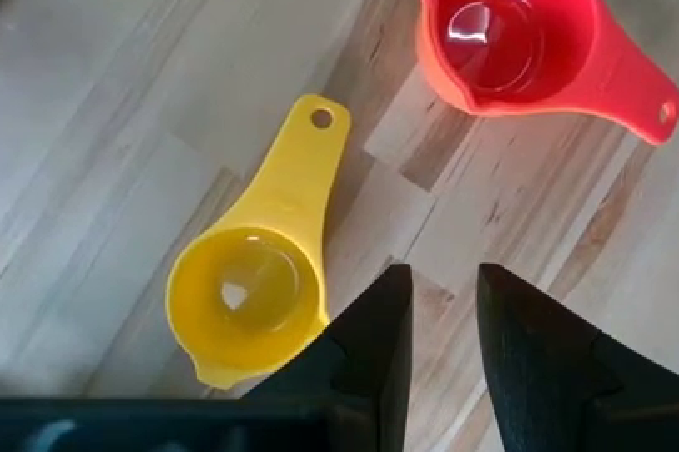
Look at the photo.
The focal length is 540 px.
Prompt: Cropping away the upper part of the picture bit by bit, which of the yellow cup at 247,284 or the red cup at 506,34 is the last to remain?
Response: The yellow cup

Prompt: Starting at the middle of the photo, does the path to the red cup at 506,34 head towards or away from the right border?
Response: Towards

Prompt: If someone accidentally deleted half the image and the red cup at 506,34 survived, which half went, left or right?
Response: Left

